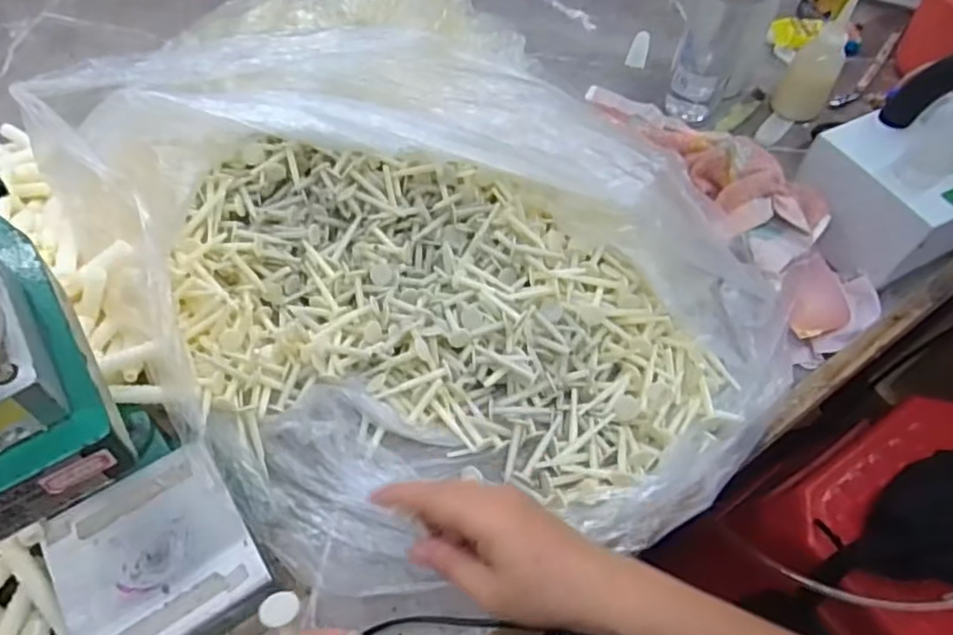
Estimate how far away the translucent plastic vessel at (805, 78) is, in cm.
72.1
